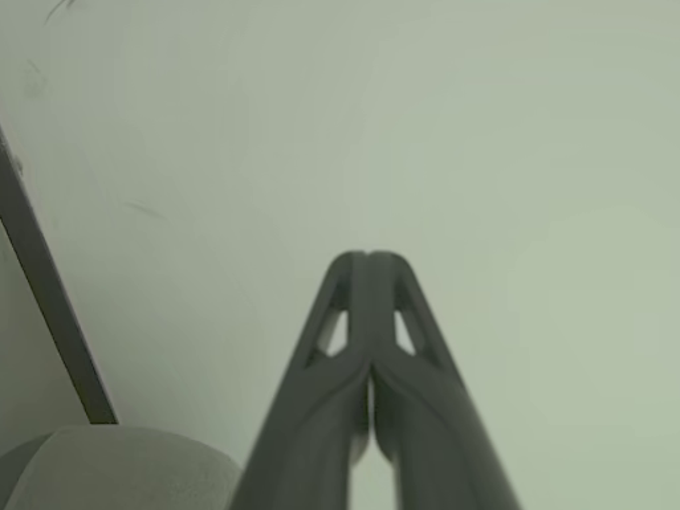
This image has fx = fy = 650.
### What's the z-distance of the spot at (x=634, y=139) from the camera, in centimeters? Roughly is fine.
76 cm.

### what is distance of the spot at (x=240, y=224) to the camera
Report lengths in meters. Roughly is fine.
0.87 m.

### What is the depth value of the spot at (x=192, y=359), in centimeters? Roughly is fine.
102 cm.

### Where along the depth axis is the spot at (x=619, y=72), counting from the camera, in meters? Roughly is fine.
0.71 m.

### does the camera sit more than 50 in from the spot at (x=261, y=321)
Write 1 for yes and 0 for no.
0

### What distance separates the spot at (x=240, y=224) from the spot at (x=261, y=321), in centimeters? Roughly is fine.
17 cm.

